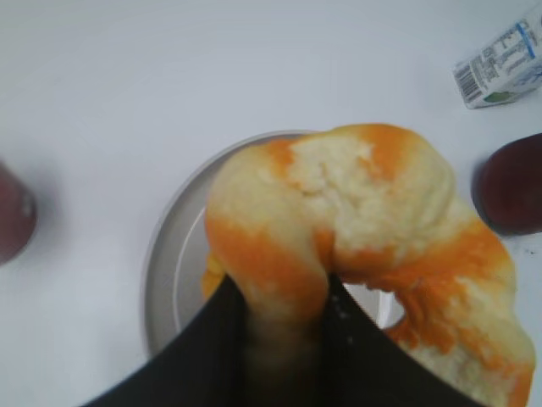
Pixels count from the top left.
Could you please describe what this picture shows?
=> A large, lumpy yellow and orange item that looks like bread or pastry is in front of a round plate, with dark gripper fingers at the bottom, a small carton at the top right and dark red rounded objects on either side.
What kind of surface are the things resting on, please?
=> A plain white surface
Tell me the distance from the viewpoint to the beige plate at (164,262). (in centimetres) Don't use digits.
=> twenty-five centimetres
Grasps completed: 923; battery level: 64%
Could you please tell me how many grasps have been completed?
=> 923 grasps have been completed.
The point at (10,222) — depth (centimetres)? Don't use digits.
=> twenty-three centimetres
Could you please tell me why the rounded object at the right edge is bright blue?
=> It's dark red, not bright blue.
